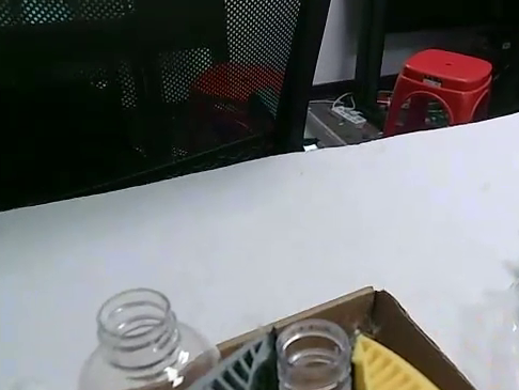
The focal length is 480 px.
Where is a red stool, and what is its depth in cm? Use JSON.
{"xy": [452, 79], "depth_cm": 152.1}
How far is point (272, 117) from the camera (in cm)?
49.8
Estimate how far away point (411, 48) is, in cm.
215.4
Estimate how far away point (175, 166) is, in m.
0.47
